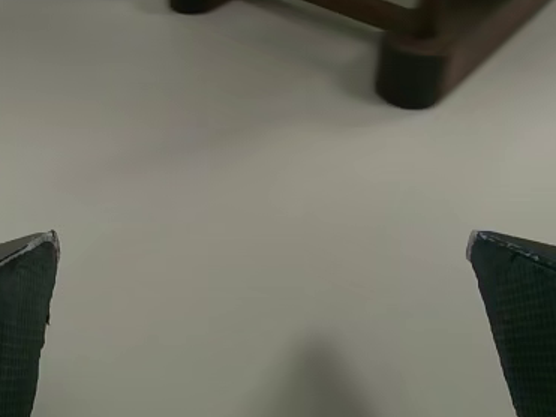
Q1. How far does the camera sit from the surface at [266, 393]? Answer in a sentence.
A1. Its depth is about 12.5 cm.

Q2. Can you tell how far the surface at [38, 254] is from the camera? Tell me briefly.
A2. Estimated at 8.9 cm.

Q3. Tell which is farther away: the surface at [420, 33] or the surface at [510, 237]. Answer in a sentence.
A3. The surface at [420, 33] is the more distant one.

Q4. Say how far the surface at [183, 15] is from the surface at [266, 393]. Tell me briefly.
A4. Just about 18.2 cm.

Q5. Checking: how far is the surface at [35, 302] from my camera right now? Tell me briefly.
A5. 8.7 cm or so.

